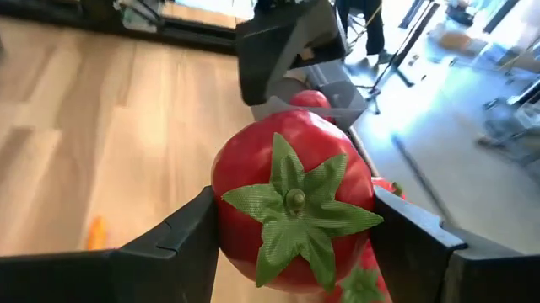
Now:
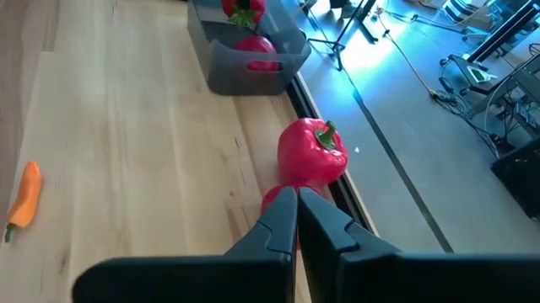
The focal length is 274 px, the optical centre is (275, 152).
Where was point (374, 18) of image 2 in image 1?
[410, 63]
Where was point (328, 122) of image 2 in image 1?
[394, 184]
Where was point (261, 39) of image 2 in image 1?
[316, 94]
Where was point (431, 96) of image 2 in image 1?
[478, 141]
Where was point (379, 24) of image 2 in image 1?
[416, 69]
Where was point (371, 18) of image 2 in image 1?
[408, 63]
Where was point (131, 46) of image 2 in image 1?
[191, 100]
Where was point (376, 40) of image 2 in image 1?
[413, 85]
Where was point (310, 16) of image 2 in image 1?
[346, 63]
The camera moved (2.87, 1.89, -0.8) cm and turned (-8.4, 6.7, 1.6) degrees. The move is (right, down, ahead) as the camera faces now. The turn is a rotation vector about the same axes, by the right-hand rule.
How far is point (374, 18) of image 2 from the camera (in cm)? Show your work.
In image 1: (410, 63)
Lens distortion: small
Without the rotation = (410, 63) rotated by (8.4, -6.7, -1.6) degrees = (376, 18)
Parallax in x = 376 - 374 = 2 px, too small to triangulate
Estimated depth ≈ 325.3 cm
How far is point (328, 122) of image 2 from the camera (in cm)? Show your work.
In image 1: (394, 184)
Lens distortion: small
Without the rotation = (394, 184) rotated by (8.4, -6.7, -1.6) degrees = (357, 140)
Parallax in x = 357 - 328 = 29 px
Pixels from centre = 357 - 275 = 82 px
Depth = (focal length * move right - pixels from centre * move ahead) / parallax = (274 * 2.87 - 82 * (-0.8)) / 29 = (786.38 - (-65.6)) / 29 = 851.98 / 29 = 29.4 cm
